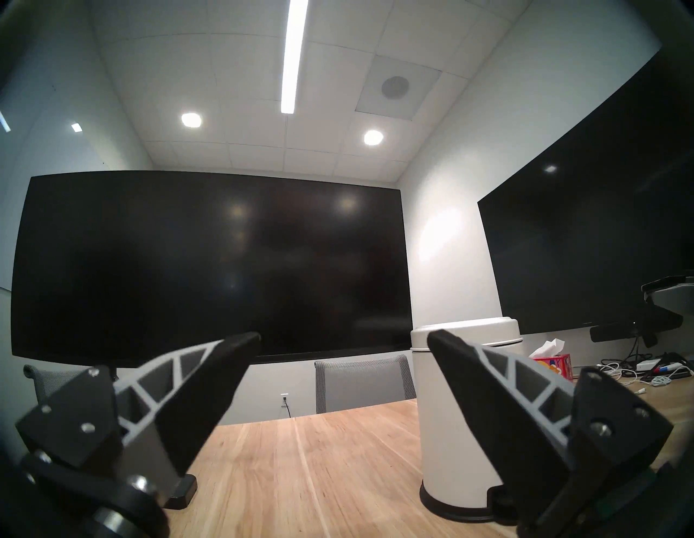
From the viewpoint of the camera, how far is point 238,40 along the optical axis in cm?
166.0

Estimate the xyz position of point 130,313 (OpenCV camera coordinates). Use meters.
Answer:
(-0.365, 0.077, 0.401)

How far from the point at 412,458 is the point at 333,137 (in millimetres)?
2863

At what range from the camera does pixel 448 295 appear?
91.53 inches

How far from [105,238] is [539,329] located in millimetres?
1820

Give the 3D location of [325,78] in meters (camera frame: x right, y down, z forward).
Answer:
(-0.164, -1.578, 2.048)

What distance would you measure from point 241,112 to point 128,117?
3.840ft

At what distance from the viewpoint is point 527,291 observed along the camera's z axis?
4.688 feet

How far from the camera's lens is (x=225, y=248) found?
463 millimetres

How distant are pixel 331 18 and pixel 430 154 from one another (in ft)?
5.21

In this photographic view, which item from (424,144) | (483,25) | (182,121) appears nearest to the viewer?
(483,25)

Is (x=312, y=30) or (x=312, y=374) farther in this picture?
(x=312, y=374)

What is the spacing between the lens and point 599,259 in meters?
1.03

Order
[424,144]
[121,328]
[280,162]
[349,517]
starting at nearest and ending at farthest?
[349,517] → [121,328] → [424,144] → [280,162]

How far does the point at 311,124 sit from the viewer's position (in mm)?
2550

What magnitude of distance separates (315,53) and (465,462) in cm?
246.7

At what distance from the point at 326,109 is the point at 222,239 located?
239.4 centimetres

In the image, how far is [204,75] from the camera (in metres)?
1.91

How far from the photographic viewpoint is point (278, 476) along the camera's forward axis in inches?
18.14

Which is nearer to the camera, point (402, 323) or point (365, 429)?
point (402, 323)

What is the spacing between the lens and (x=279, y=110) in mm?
2353

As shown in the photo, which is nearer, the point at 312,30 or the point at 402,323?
the point at 402,323

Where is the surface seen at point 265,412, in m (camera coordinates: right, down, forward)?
(-0.816, 1.475, 2.553)
